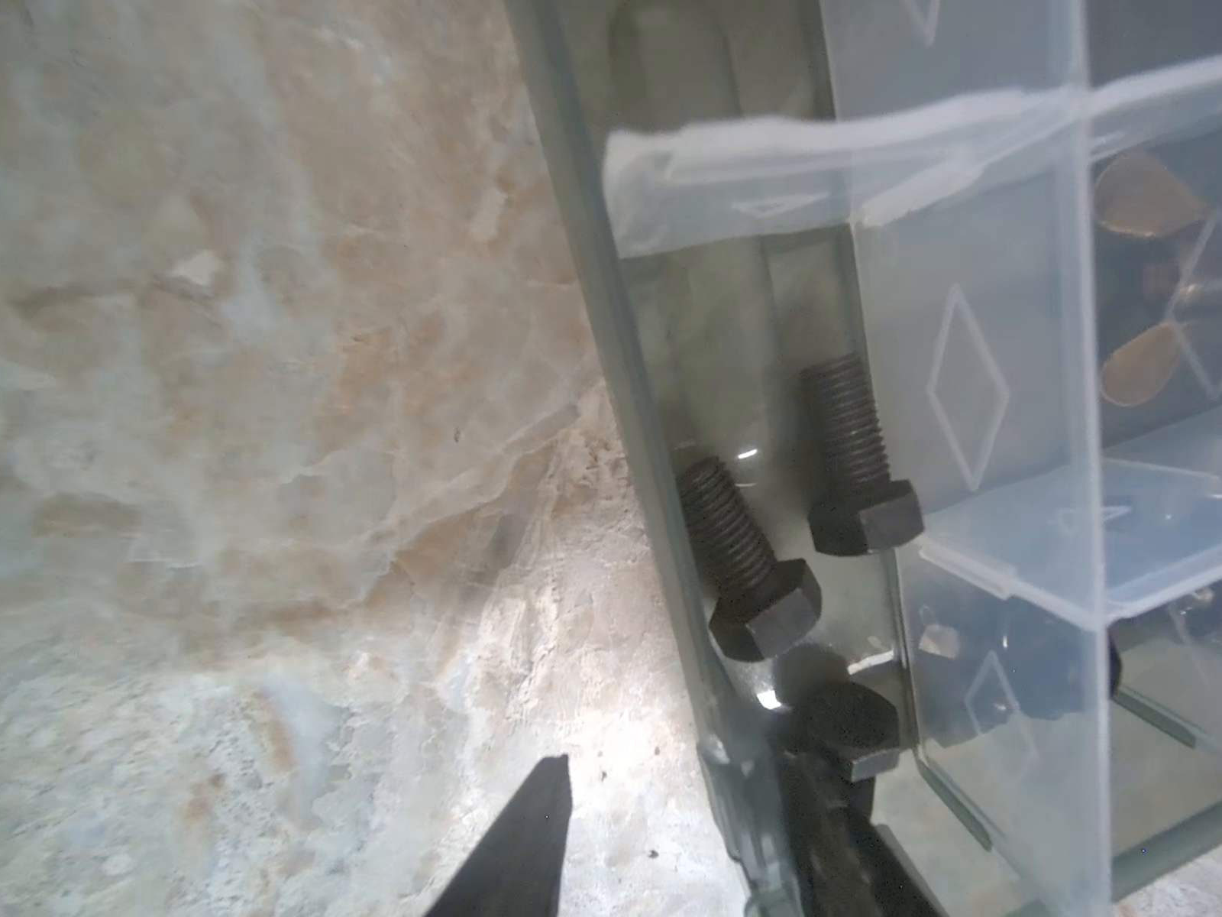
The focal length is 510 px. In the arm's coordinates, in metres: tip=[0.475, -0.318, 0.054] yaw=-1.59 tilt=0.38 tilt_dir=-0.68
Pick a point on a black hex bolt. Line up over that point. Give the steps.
Black hex bolt: pixel (868, 513)
Spot straight below the gripper: (637, 672)
Gap right in the image ~ 0.044 m
Gap up in the image ~ 0.043 m
Image right, in the arm's axes = (cos(yaw), sin(yaw)) = (cos(-1.59), sin(-1.59)) = (-0.019, -1.000)
Image up, in the arm's axes = (-sin(yaw), cos(yaw)) = (1.000, -0.019)
Move = gap right * image right + gap up * image up = 0.044 * (-0.019, -1.000) + 0.043 * (1.000, -0.019) = (0.042, -0.045) m
New position = tip + move = (0.475, -0.318) + (0.042, -0.045) = (0.517, -0.363) m
Length of the move = sqrt(0.042**2 + (-0.045)**2) = 0.062 m
Lined up before the move (within 0.02 m)? 0.062 >= 0.02, so no
